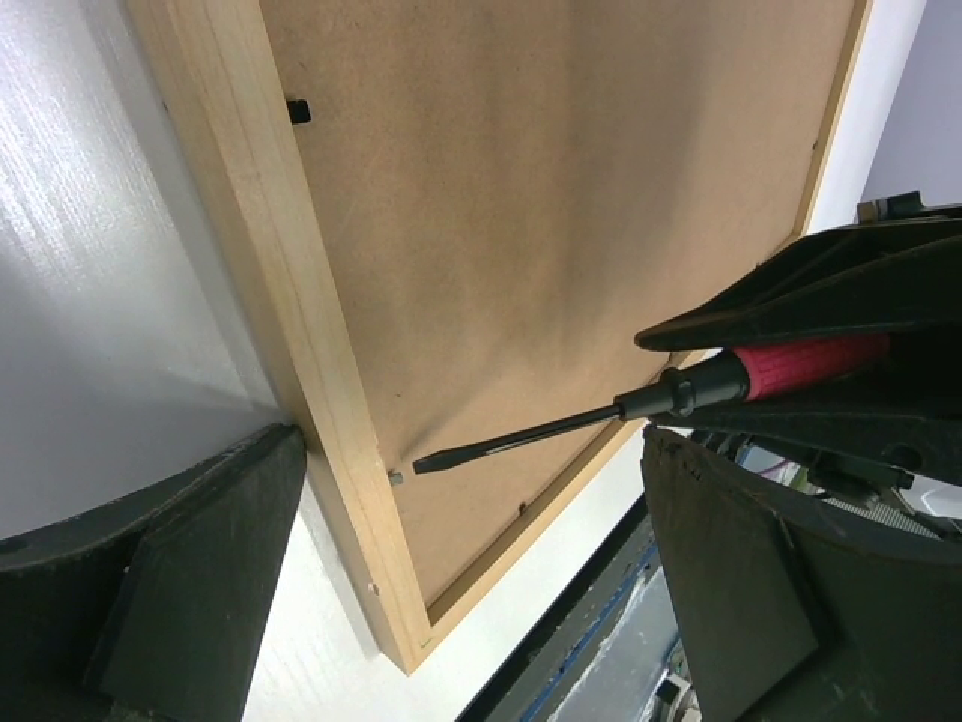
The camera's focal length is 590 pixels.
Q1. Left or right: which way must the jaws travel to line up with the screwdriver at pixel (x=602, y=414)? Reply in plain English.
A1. I'm going with right.

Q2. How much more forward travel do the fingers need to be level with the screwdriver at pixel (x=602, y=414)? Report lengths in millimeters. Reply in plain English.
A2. Around 24 mm to go.

